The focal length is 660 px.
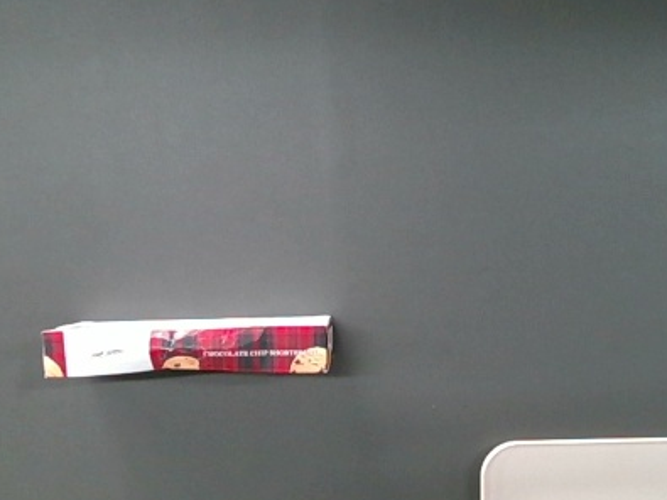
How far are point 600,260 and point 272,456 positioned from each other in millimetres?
353

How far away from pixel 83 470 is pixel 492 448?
39.0 cm

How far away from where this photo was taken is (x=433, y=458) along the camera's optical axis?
0.603 m

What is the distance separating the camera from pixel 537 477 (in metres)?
0.596

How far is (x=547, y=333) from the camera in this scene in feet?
1.961

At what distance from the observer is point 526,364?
0.598 m

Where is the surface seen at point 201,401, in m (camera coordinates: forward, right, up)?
(0.606, -0.124, -0.143)

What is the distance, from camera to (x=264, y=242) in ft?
1.981

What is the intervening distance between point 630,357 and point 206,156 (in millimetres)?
430

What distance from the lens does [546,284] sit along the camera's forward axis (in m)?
0.597

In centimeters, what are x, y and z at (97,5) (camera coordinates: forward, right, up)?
(59.9, -20.9, 21.4)

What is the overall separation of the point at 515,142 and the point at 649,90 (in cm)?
12.4

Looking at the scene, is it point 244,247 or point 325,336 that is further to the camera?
point 244,247

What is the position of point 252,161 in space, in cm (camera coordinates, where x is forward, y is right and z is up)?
(60.3, -7.3, 7.9)

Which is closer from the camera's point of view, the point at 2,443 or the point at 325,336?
the point at 325,336

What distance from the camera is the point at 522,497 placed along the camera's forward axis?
0.595m

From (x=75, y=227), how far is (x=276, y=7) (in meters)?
0.267

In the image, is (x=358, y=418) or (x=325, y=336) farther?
(x=358, y=418)

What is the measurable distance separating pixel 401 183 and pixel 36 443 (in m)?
0.423

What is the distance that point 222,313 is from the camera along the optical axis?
0.603 meters

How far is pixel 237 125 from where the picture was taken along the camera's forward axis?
1.973ft
